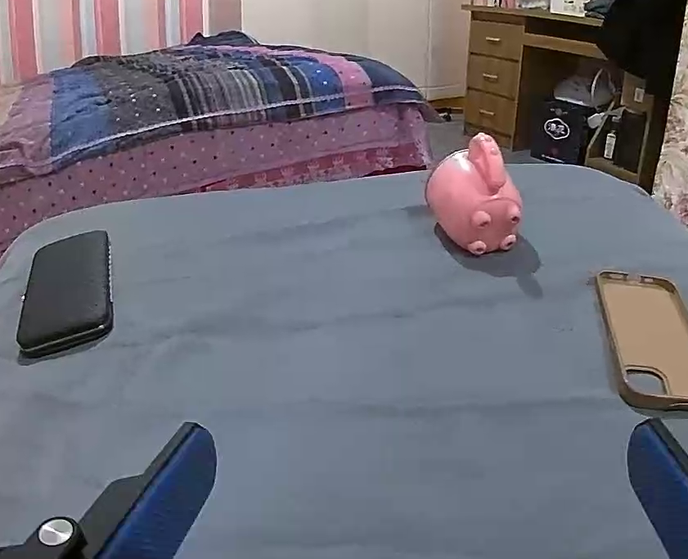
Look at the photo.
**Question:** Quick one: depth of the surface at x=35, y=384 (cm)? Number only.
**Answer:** 29.6

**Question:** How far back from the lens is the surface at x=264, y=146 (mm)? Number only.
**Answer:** 1225

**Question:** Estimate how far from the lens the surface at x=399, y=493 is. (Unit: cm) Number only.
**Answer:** 22.7

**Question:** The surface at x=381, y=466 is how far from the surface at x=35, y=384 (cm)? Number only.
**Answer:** 23.9

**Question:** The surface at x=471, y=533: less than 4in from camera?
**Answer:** No.

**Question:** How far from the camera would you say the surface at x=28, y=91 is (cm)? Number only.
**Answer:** 159.2

